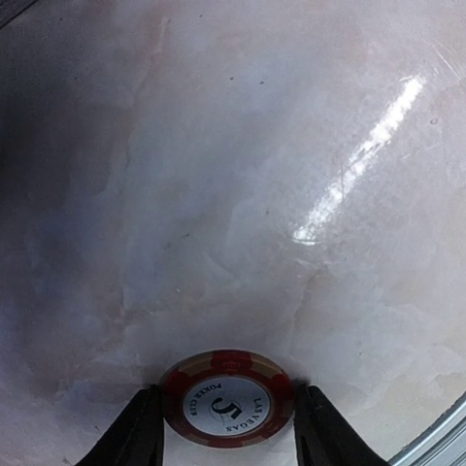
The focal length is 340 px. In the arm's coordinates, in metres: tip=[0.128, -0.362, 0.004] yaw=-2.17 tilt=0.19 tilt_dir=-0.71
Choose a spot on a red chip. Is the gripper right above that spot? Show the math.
Red chip: pixel (228, 398)
Spot straight below the gripper: (228, 403)
Error right in the image: about 0.001 m
Error up in the image: about 0.003 m
Image right, in the arm's axes = (cos(yaw), sin(yaw)) = (cos(-2.17), sin(-2.17)) = (-0.564, -0.826)
Image up, in the arm's axes = (-sin(yaw), cos(yaw)) = (0.826, -0.564)
Move = error right * image right + error up * image up = 0.001 * (-0.564, -0.826) + 0.003 * (0.826, -0.564) = (0.002, -0.003) m
Goal = tip + move = (0.128, -0.362) + (0.002, -0.003) = (0.130, -0.365) m
Distance to move = sqrt(0.002^2 + (-0.003)^2) = 0.004 m
Lined up (within 0.02 m)? 0.004 < 0.02, so yes
